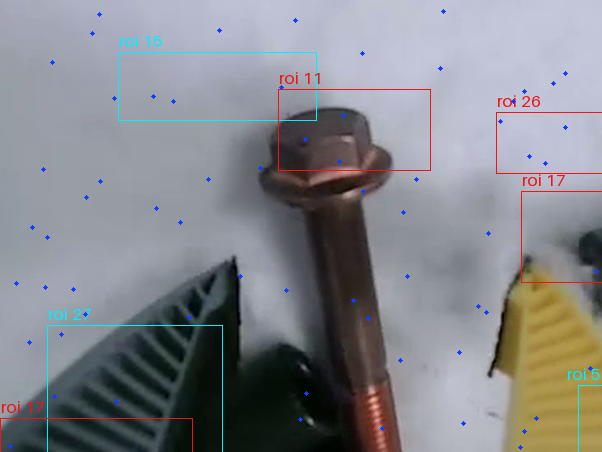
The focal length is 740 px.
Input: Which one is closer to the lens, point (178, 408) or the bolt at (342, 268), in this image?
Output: Point (178, 408)
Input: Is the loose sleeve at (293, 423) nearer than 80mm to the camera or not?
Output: No
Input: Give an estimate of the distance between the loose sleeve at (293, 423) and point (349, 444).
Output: Approx. 15mm
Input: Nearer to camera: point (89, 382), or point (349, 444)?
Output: Point (89, 382)
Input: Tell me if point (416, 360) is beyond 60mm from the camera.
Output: Yes
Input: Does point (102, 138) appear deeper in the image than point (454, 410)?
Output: No
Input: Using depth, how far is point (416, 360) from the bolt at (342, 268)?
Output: Approx. 31mm
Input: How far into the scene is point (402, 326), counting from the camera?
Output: Approx. 140mm
